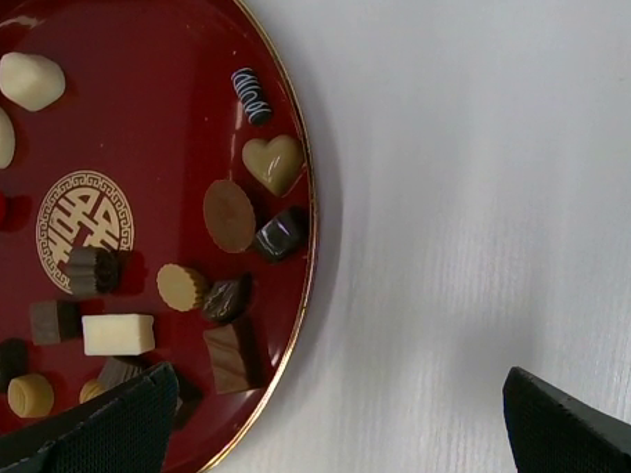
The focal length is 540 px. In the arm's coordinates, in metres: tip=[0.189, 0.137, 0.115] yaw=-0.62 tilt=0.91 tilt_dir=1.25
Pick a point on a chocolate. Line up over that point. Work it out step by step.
Chocolate: at (0, 364)
Spot straight below the gripper: (422, 351)
Error right in the image: about -0.240 m
Error up in the image: about -0.014 m
Image right, in the arm's axes = (cos(yaw), sin(yaw)) = (cos(-0.62), sin(-0.62)) = (0.814, -0.581)
Image up, in the arm's axes = (-sin(yaw), cos(yaw)) = (0.581, 0.814)
Move = error right * image right + error up * image up = -0.240 * (0.814, -0.581) + (-0.014) * (0.581, 0.814) = (-0.203, 0.128) m
New position = tip + move = (0.189, 0.137) + (-0.203, 0.128) = (-0.014, 0.265) m
Distance to move = sqrt((-0.203)^2 + 0.128^2) = 0.240 m
Lined up to begin with (within 0.02 m)? 0.240 >= 0.02, so no
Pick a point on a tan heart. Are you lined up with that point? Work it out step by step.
Tan heart: at (273, 162)
Spot straight below the gripper: (422, 351)
Error right in the image: about -0.067 m
Error up in the image: about 0.086 m
Image right, in the arm's axes = (cos(yaw), sin(yaw)) = (cos(-0.62), sin(-0.62)) = (0.814, -0.581)
Image up, in the arm's axes = (-sin(yaw), cos(yaw)) = (0.581, 0.814)
Move = error right * image right + error up * image up = -0.067 * (0.814, -0.581) + 0.086 * (0.581, 0.814) = (-0.005, 0.109) m
New position = tip + move = (0.189, 0.137) + (-0.005, 0.109) = (0.184, 0.246) m
Distance to move = sqrt((-0.005)^2 + 0.109^2) = 0.109 m
Lined up (within 0.02 m)? 0.109 >= 0.02, so no
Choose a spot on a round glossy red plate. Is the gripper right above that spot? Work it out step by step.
Round glossy red plate: at (147, 125)
Spot straight below the gripper: (422, 351)
Error right in the image: about -0.146 m
Error up in the image: about 0.116 m
Image right, in the arm's axes = (cos(yaw), sin(yaw)) = (cos(-0.62), sin(-0.62)) = (0.814, -0.581)
Image up, in the arm's axes = (-sin(yaw), cos(yaw)) = (0.581, 0.814)
Move = error right * image right + error up * image up = -0.146 * (0.814, -0.581) + 0.116 * (0.581, 0.814) = (-0.051, 0.179) m
New position = tip + move = (0.189, 0.137) + (-0.051, 0.179) = (0.138, 0.316) m
Distance to move = sqrt((-0.051)^2 + 0.179^2) = 0.186 m
Lined up (within 0.02 m)? 0.186 >= 0.02, so no
